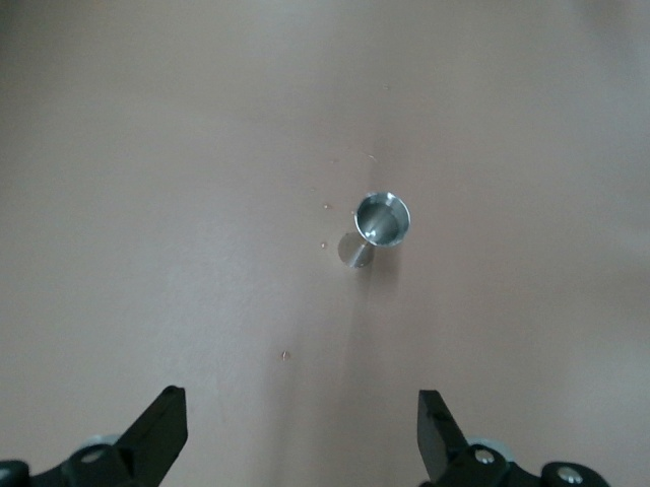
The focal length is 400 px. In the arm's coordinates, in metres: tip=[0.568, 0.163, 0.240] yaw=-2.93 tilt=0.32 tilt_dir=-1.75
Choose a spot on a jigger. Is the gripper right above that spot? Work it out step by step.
Jigger: at (373, 223)
Going straight down, the gripper lands at: (290, 357)
Gap right in the image ≈ 0.078 m
Gap up in the image ≈ 0.125 m
Image right, in the arm's axes = (cos(yaw), sin(yaw)) = (cos(-2.93), sin(-2.93)) = (-0.978, -0.210)
Image up, in the arm's axes = (-sin(yaw), cos(yaw)) = (0.210, -0.978)
Move = gap right · image right + gap up · image up = 0.078 · (-0.978, -0.210) + 0.125 · (0.210, -0.978) = (-0.050, -0.139) m
Goal = tip + move = (0.568, 0.163) + (-0.050, -0.139) = (0.518, 0.024) m
Distance to move = √((-0.050)² + (-0.139)²) = 0.148 m
Lined up (within 0.02 m)? 0.148 ≥ 0.02, so no
